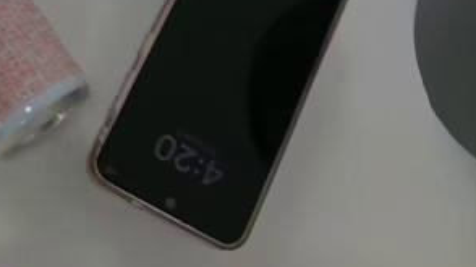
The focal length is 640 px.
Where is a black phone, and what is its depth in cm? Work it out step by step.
Location: (209, 109)
Endpoints: (154, 27), (302, 101)
Size in pixels = √((302 - 154)² + (101 - 27)²) = 165 px
Real size ≈ 7.7 cm
Distance = focal length · real size / size in pixels = 640 · 7.7 / 165 = 29.9 cm
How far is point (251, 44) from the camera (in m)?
0.29
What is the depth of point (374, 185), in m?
0.35
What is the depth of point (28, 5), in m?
0.25
